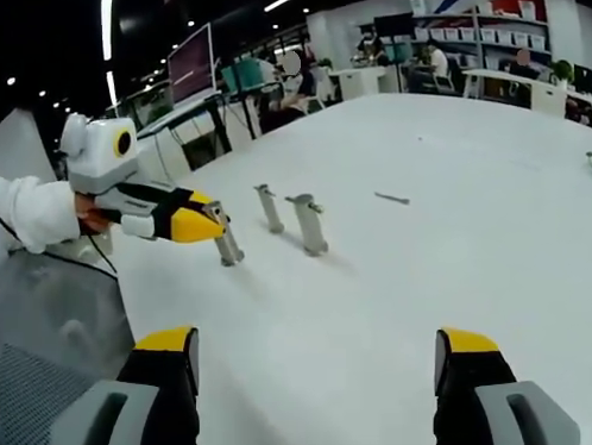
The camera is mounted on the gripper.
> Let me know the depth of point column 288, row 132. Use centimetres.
Approximately 73 centimetres.
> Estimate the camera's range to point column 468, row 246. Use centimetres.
Around 21 centimetres.
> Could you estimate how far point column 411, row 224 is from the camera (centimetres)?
The camera is 27 centimetres from point column 411, row 224.
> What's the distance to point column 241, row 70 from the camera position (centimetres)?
171 centimetres.
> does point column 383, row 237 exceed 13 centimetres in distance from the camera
Yes
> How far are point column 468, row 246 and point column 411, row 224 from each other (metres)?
Roughly 0.07 metres in a straight line.
